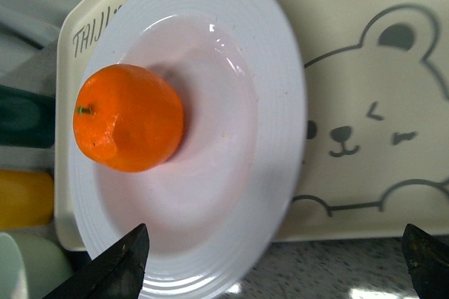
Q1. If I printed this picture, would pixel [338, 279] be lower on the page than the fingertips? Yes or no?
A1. Yes

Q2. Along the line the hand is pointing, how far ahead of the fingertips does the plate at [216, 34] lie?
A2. About 13.8 cm

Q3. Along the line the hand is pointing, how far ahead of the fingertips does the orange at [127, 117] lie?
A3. About 9.3 cm

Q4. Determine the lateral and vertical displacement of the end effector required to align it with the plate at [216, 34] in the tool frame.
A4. Left by 2.7 cm and up by 4.4 cm

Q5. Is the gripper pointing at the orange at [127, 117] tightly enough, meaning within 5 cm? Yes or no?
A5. No

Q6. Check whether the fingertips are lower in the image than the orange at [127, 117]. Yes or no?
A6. Yes

